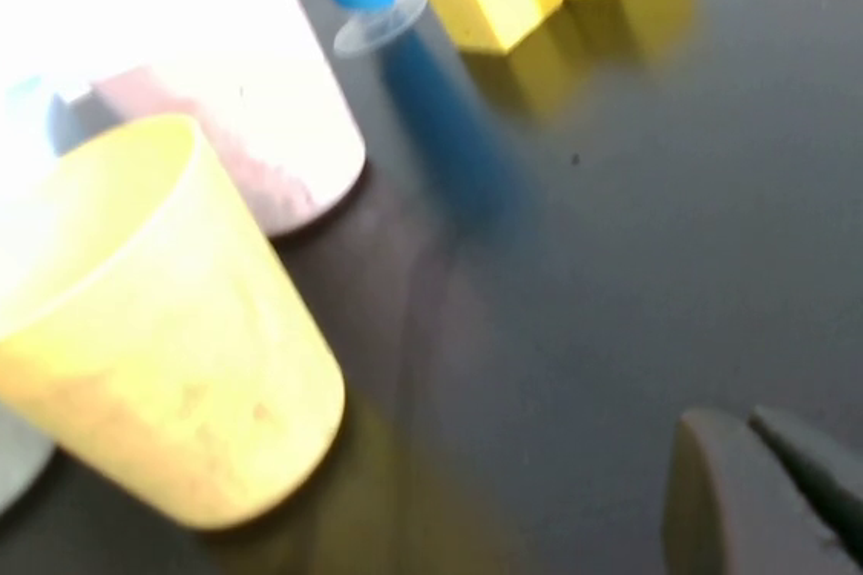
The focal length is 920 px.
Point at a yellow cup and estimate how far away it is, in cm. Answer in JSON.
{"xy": [121, 305], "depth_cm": 18.9}
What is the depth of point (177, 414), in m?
0.208
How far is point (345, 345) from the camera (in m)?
0.267
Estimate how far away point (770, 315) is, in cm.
19.7
